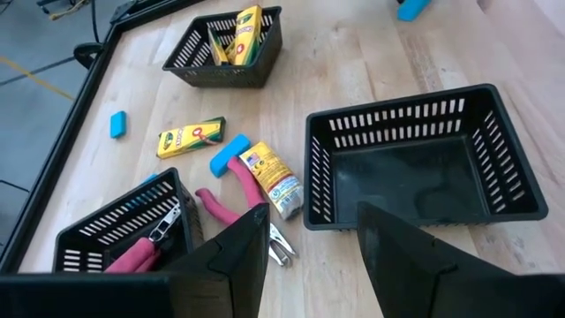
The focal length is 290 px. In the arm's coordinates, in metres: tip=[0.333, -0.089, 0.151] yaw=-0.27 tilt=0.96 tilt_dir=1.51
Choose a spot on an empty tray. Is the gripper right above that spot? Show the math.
Empty tray: at (415, 159)
Going straight down, the gripper lands at: (353, 285)
Error right in the picture ≈ 0.073 m
Error up in the picture ≈ 0.107 m
Picture right, in the arm's axes = (cos(yaw), sin(yaw)) = (cos(-0.27), sin(-0.27)) = (0.964, -0.267)
Picture up, in the arm's axes = (-sin(yaw), cos(yaw)) = (0.267, 0.964)
Move = error right × picture right + error up × picture up = 0.073 × (0.964, -0.267) + 0.107 × (0.267, 0.964) = (0.099, 0.084) m
New position = tip + move = (0.333, -0.089) + (0.099, 0.084) = (0.432, -0.005) m
Distance to move = √(0.099² + 0.084²) = 0.130 m
Lined up (within 0.02 m)? 0.130 ≥ 0.02, so no
